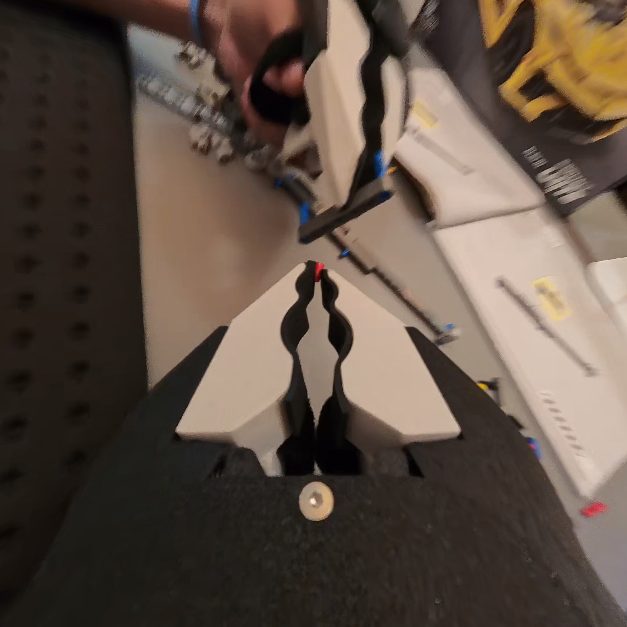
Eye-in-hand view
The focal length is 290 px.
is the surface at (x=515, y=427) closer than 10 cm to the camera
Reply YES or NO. YES
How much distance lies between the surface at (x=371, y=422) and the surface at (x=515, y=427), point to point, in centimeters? I'd say 3.2 cm.
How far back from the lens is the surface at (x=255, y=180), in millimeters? Close to 256 mm.
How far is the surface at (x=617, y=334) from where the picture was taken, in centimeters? The camera is 32.2 cm from the surface at (x=617, y=334).
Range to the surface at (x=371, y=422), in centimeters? Estimated at 6.7 cm.
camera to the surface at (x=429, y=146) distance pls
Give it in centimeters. I'd say 34.3 cm.
